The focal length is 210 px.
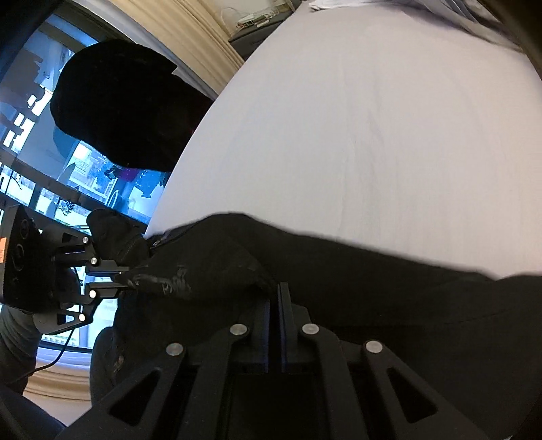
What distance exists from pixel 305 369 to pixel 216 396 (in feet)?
0.117

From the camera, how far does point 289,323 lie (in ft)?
0.279

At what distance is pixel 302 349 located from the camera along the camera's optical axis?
0.072m

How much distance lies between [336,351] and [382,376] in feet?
0.068

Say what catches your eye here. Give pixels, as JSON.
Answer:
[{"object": "dark garment", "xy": [125, 105]}, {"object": "black cloth", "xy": [338, 270]}]

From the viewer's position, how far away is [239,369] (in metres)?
0.067

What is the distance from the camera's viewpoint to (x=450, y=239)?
133mm

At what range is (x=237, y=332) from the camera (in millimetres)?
78

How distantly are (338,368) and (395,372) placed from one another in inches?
0.92

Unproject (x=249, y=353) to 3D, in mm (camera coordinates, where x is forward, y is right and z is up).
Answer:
(71, -9, -47)

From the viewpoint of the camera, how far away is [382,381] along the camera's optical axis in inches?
1.90

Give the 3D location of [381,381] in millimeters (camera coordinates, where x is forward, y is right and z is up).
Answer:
(48, 36, -49)

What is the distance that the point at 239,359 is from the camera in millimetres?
67

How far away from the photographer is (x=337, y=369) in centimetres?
5.6
